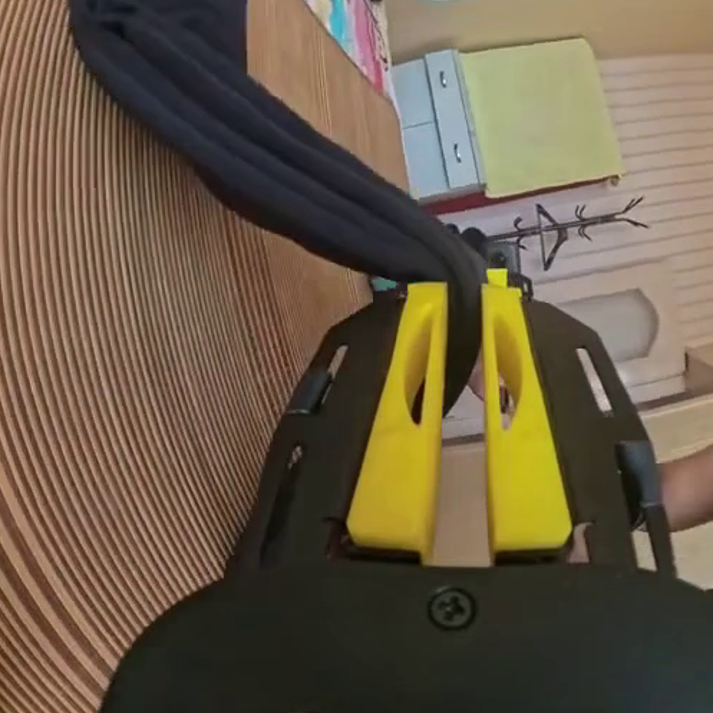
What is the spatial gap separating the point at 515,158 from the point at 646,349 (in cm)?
161.1

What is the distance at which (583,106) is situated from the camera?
1754 millimetres

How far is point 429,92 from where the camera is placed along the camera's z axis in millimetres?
1902

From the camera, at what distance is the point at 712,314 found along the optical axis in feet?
6.87

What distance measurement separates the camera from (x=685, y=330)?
218.5 cm

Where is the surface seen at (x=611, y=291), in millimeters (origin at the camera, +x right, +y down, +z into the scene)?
(1655, -393, 2257)

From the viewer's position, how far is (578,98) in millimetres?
1747

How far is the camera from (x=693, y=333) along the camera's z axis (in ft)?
7.12

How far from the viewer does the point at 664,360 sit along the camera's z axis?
2.29m

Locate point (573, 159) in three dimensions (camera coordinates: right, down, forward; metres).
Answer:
(1.183, -1.103, 1.859)

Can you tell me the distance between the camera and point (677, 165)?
74.13 inches

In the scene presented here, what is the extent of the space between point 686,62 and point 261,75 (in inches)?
121.15

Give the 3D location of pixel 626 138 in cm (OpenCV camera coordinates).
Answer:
(169.0, -140.1, 194.2)

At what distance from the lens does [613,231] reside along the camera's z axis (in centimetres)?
214.0

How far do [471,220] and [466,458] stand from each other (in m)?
1.42
